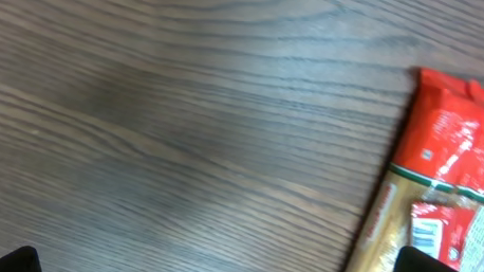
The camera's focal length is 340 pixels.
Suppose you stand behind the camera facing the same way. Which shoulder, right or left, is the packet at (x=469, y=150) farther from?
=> Left
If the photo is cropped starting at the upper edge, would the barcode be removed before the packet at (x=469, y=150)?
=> No
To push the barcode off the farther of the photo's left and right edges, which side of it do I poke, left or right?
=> Right
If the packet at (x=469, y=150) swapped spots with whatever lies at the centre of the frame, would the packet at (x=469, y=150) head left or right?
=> Left
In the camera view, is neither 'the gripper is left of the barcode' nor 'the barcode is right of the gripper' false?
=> Yes
